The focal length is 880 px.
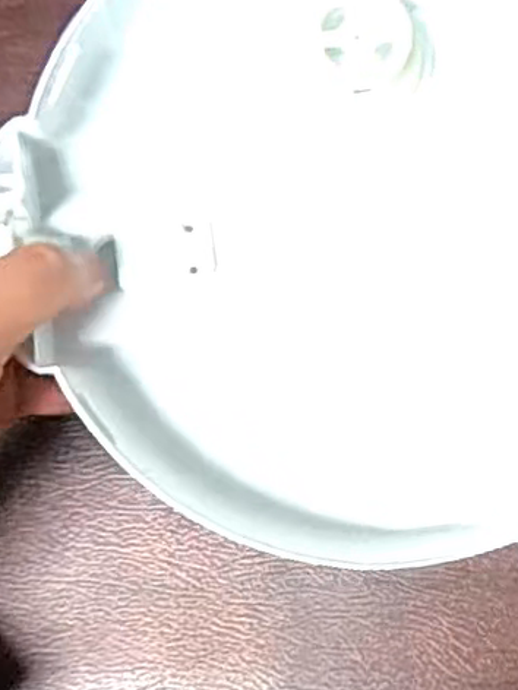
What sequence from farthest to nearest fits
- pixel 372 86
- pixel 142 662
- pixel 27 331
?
1. pixel 142 662
2. pixel 372 86
3. pixel 27 331

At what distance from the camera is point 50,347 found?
0.282m

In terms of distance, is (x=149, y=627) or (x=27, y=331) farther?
(x=149, y=627)

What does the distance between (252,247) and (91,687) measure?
0.165m

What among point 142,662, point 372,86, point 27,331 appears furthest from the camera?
point 142,662

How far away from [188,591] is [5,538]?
0.228 ft

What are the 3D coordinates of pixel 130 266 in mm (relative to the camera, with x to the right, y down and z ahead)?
(-39, -24, 286)

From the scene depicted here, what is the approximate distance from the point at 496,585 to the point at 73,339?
6.45 inches

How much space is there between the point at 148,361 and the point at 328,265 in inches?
2.56

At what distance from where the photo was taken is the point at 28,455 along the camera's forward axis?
1.080 feet

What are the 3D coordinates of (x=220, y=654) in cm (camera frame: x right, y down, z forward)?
(-1.4, 11.0, 30.8)

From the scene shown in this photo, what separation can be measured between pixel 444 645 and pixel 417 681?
1.6 cm

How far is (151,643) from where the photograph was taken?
0.312 metres

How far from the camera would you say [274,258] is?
28.7cm

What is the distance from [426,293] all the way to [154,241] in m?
0.088

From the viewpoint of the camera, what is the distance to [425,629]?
0.296 meters

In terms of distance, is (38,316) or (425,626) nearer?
(38,316)

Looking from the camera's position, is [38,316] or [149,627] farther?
[149,627]

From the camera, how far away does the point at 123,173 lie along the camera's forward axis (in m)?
0.287

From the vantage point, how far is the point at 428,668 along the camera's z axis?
29.3 cm

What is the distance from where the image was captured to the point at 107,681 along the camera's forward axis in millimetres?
312

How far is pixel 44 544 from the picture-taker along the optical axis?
32.5cm

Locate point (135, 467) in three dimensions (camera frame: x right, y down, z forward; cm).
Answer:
(-3.5, 3.6, 25.9)
